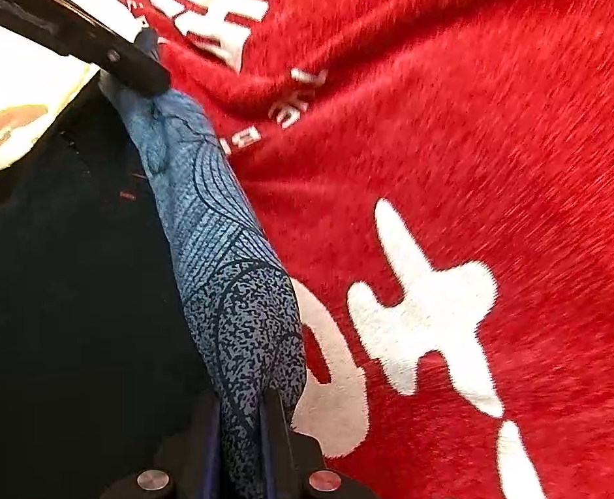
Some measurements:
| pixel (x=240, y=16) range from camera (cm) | 45.6 |
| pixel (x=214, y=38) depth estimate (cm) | 48.9 |
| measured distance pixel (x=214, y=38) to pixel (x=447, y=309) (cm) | 45.0 |
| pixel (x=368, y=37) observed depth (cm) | 33.9 |
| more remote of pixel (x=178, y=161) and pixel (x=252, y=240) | pixel (x=178, y=161) |
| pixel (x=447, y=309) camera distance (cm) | 26.7 |
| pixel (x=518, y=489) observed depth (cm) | 20.8 |
